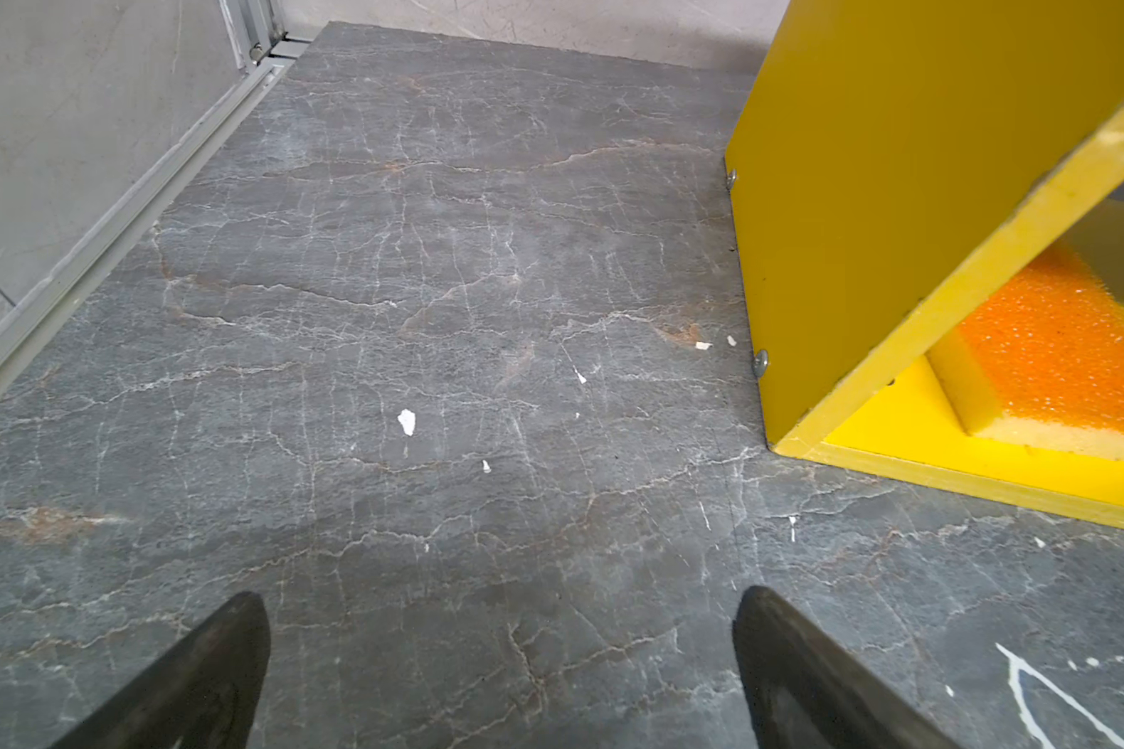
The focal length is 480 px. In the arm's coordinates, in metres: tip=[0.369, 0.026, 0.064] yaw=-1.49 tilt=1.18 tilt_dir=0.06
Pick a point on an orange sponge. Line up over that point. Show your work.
Orange sponge: at (1051, 370)
Spot straight below the gripper: (491, 680)
Error right in the picture ~ 0.199 m
Error up in the picture ~ 0.082 m
Picture right, in the arm's axes = (cos(yaw), sin(yaw)) = (cos(-1.49), sin(-1.49)) = (0.081, -0.997)
Picture up, in the arm's axes = (-sin(yaw), cos(yaw)) = (0.997, 0.081)
Move = error right * picture right + error up * picture up = 0.199 * (0.081, -0.997) + 0.082 * (0.997, 0.081) = (0.098, -0.192) m
New position = tip + move = (0.369, 0.026) + (0.098, -0.192) = (0.467, -0.166) m
Distance to move = sqrt(0.098**2 + (-0.192)**2) = 0.216 m
Already lined up (within 0.02 m)? 0.216 >= 0.02, so no
